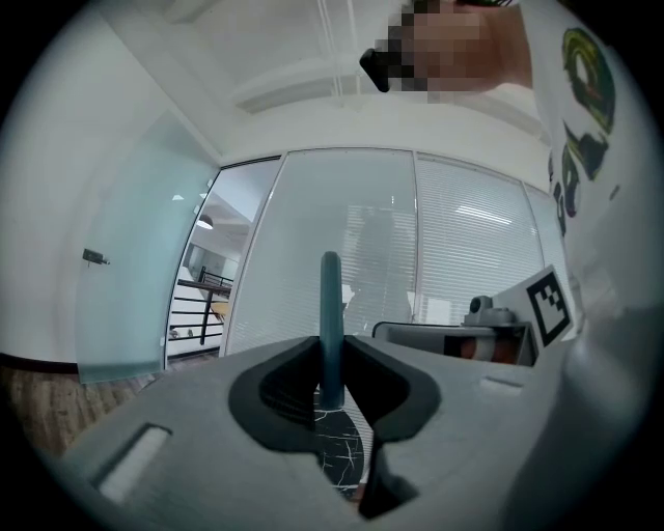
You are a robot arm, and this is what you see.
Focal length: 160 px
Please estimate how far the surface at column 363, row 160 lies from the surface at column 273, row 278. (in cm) Approx. 113.9 cm.
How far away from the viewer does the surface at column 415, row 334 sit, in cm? Approx. 10.7 cm.
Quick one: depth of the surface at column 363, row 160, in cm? Approx. 111.2 cm.
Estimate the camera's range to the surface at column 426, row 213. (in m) Approx. 0.901 m.
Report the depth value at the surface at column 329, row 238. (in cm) Approx. 98.1 cm.
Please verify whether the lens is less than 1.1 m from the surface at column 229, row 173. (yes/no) No.
